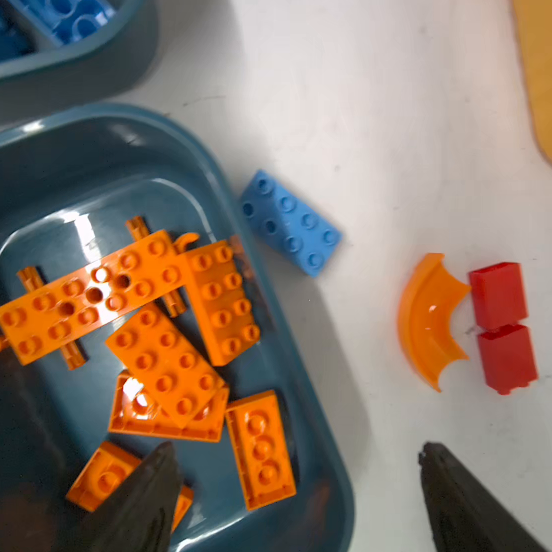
robot gripper, avoid the blue brick at x=285, y=220: which vertical image direction? -> Down.
left or right: which way does the blue brick at x=285, y=220 go to reach the red lego at x=510, y=369? -> Right.
Against the orange brick at x=255, y=423, is the red lego at x=510, y=369 positioned right or left in this shot? -> Right.
Toward the blue brick at x=285, y=220, does the orange brick at x=255, y=423 need to move up or down in the image? -> Up.
The direction from the red lego at x=510, y=369 to the blue brick at x=285, y=220 in the image: down or up? -> Up.
